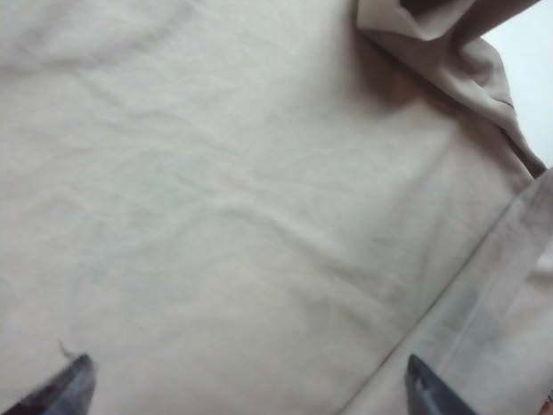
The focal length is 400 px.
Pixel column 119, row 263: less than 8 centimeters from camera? no
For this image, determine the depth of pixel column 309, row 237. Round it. 23 centimeters
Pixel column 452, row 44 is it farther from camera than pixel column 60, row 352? yes
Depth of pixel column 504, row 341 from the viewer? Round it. 29 centimeters
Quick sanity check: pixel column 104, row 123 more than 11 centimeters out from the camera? yes
